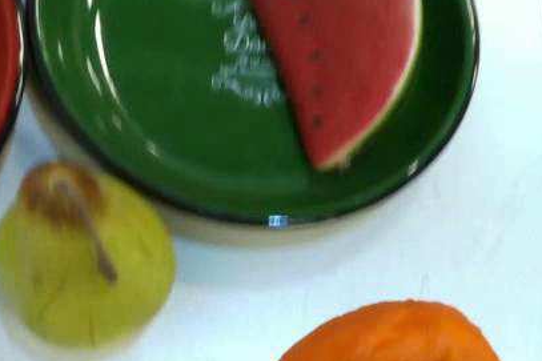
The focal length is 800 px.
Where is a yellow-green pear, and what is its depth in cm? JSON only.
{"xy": [81, 256], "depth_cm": 30.7}
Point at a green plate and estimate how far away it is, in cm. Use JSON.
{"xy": [156, 68], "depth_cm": 41.2}
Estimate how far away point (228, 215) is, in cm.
36.7
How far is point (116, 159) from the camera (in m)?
0.371
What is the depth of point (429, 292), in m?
0.402
